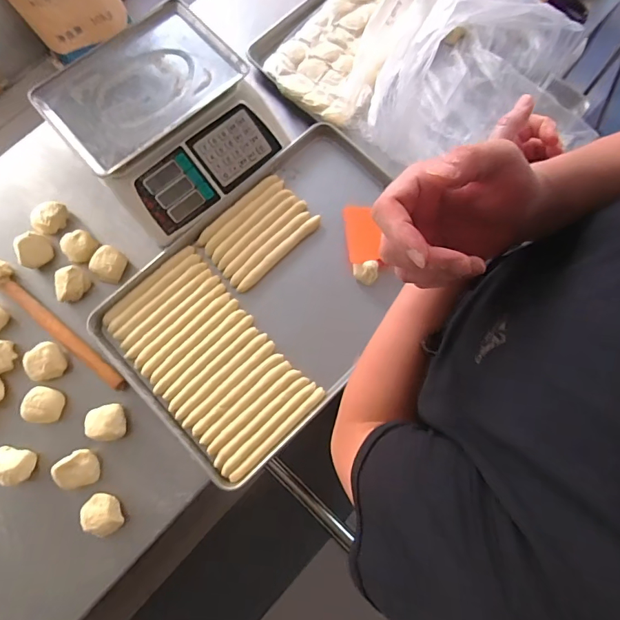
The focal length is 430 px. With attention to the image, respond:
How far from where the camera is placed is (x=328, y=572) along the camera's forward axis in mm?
1445

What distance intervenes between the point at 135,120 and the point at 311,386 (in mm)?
580

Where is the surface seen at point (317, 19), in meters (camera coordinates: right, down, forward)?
(0.016, -0.638, 0.935)

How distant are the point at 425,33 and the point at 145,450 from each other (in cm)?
81.8

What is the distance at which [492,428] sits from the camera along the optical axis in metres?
0.26

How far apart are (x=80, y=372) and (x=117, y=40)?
2.092 feet

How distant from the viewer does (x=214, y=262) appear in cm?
82.1

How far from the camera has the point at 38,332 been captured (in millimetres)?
781

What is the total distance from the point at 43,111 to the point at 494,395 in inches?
34.95

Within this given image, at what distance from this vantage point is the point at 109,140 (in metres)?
0.75

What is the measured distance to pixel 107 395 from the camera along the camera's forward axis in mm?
752

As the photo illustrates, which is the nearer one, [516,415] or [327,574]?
[516,415]

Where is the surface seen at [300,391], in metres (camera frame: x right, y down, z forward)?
(-0.016, 0.140, 0.731)

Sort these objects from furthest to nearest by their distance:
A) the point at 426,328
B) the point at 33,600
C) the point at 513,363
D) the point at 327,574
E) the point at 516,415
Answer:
the point at 327,574 > the point at 33,600 > the point at 426,328 > the point at 513,363 > the point at 516,415

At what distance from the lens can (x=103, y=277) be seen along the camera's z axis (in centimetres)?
80.7

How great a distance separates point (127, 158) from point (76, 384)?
16.13 inches

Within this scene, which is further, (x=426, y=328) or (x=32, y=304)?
(x=32, y=304)

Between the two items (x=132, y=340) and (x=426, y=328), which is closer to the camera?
(x=426, y=328)

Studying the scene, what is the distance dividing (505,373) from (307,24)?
0.95 metres

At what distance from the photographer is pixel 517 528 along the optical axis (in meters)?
0.20

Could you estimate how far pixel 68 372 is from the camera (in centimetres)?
77.4

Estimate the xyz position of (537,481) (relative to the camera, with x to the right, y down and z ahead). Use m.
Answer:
(0.113, 0.085, 0.211)

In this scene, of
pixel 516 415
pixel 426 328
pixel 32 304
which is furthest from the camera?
pixel 32 304
